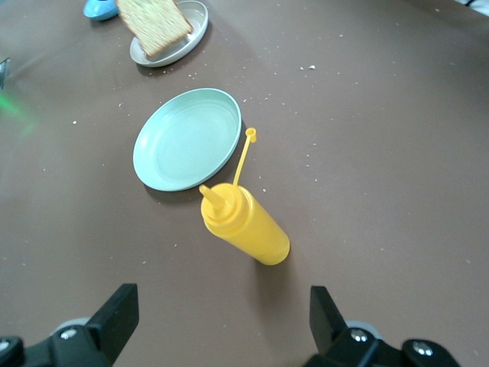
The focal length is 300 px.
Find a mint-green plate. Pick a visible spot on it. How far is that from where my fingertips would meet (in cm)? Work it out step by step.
Where the fingertips would meet: pixel (226, 292), depth ≈ 16.4 cm
Mint-green plate: pixel (189, 138), depth ≈ 50.1 cm
Forward = object depth - fingertip depth = 50.1 - 16.4 = 33.7 cm
Right of the fingertips ≈ -8.6 cm
Down from the fingertips ≈ -13.9 cm
Total distance = sqrt(forward^2 + right^2 + down^2) = sqrt(33.7^2 + (-8.6)^2 + (-13.9)^2) = 37.5 cm
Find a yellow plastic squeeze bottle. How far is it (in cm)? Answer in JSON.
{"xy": [233, 215], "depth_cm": 23.2}
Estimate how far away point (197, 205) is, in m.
0.435
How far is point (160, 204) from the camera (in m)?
0.464
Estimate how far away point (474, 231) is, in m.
0.297
